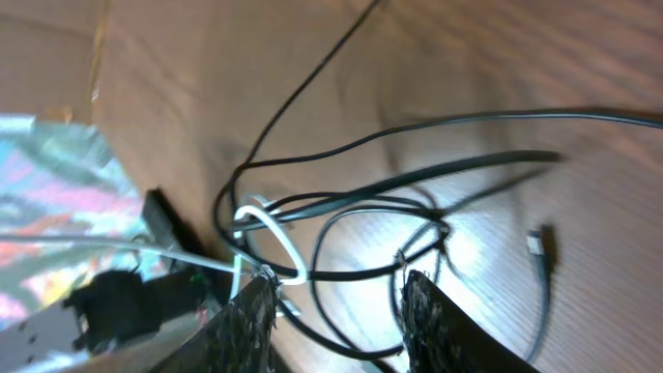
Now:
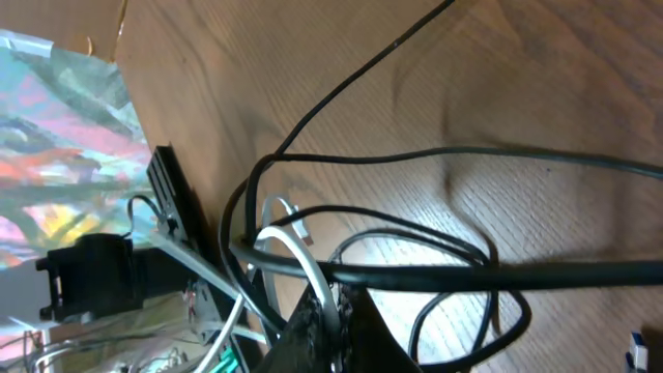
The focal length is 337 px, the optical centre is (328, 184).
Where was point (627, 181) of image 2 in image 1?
[505, 126]
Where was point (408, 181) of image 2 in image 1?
[362, 166]
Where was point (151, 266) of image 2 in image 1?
[161, 294]
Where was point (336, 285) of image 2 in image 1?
moved
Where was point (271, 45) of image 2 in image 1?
[234, 81]
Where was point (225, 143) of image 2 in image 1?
[209, 173]
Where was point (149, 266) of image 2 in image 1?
[160, 293]
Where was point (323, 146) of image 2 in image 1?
[291, 154]
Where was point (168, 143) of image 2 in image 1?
[157, 186]
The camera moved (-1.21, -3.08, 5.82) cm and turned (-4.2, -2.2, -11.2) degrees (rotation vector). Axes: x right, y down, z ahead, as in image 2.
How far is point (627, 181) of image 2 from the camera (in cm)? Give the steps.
Same point in image 1: (505, 126)
Lens distortion: small
With the camera's turn undone = (505, 126) rotated by (4.2, 2.2, 11.2) degrees = (535, 137)
Parallax in x = 535 - 627 = -92 px
Pixels from centre = 535 - 328 = 207 px
Depth = (focal length * move right - pixels from centre * move ahead) / parallax = (337 * (-1.21) - 207 * 5.82) / (-92) = (-407.77 - 1204.74) / (-92) = -1612.51 / (-92) = 17.5 cm
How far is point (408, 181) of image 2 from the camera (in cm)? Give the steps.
Same point in image 1: (362, 166)
Lens distortion: small
With the camera's turn undone = (362, 166) rotated by (4.2, 2.2, 11.2) degrees = (381, 149)
Parallax in y = 149 - 181 = -32 px
Pixels from centre = 149 - 184 = -35 px
Depth = (focal length * move down - pixels from centre * move ahead) / parallax = (337 * (-3.08) - (-35) * 5.82) / (-32) = (-1037.96 - (-203.7)) / (-32) = -834.26 / (-32) = 26.1 cm
